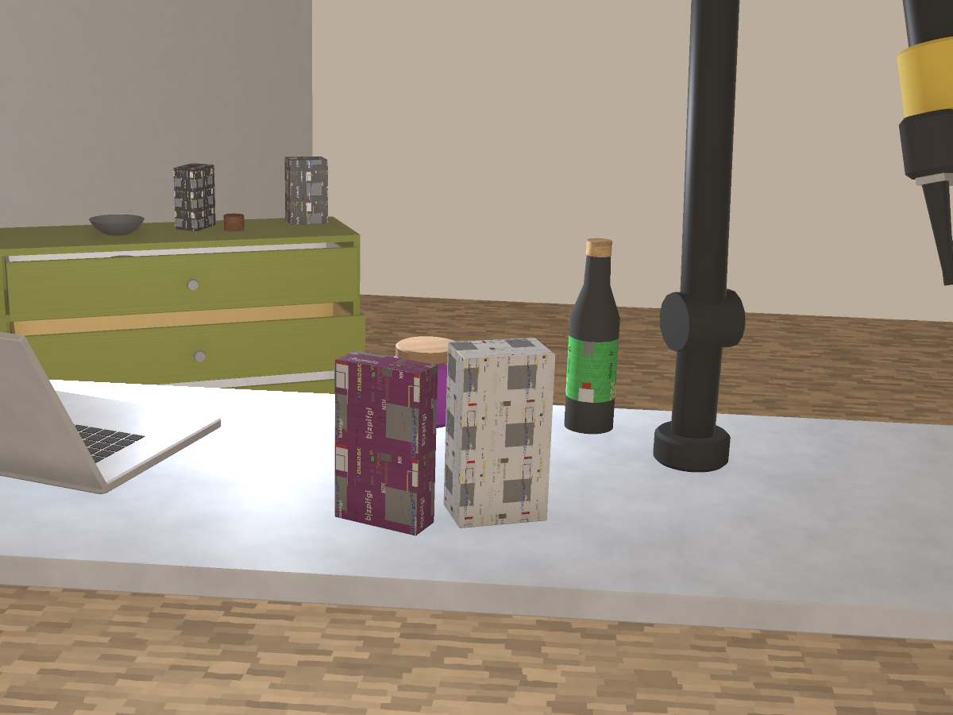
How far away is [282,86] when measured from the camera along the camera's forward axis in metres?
6.20

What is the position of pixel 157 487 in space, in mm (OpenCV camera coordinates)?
(-334, 136, 1346)

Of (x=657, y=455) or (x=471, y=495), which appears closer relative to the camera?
(x=471, y=495)

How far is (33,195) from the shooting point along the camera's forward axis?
4761 millimetres

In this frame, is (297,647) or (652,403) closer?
(297,647)

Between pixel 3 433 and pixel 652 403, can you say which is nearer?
pixel 3 433

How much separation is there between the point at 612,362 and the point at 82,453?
24.29 inches

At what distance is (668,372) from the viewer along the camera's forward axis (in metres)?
4.94

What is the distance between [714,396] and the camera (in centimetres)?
143.5

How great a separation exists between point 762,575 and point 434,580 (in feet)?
0.99

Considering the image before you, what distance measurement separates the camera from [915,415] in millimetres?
4519

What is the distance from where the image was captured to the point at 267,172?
6.18m

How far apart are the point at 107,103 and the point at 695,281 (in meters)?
4.14

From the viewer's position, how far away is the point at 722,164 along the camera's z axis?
1369 mm

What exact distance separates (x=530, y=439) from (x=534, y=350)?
0.09m

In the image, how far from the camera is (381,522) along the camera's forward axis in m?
1.26

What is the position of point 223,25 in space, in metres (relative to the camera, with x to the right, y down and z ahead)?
(-1.121, -1.469, 5.692)
